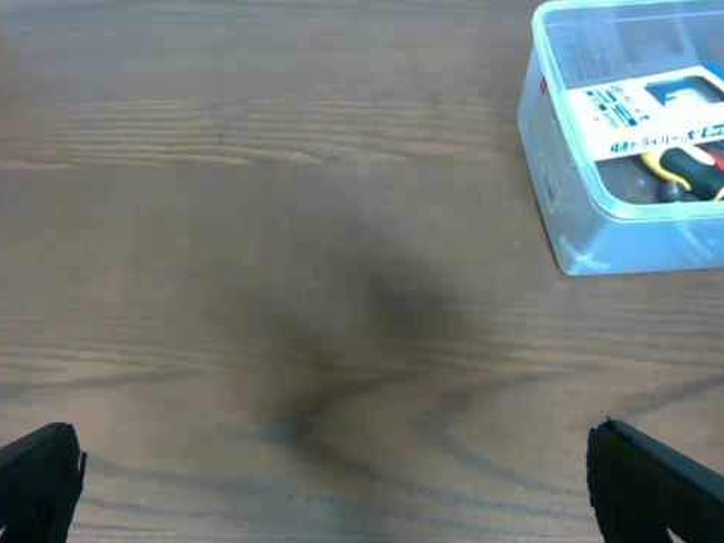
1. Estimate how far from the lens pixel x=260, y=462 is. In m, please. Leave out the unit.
0.300
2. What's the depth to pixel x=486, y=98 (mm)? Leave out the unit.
443
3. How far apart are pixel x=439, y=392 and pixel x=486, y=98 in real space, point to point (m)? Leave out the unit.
0.272
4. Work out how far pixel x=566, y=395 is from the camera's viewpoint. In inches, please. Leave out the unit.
12.4
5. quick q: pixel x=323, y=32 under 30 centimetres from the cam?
no
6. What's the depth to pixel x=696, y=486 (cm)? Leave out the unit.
7.1
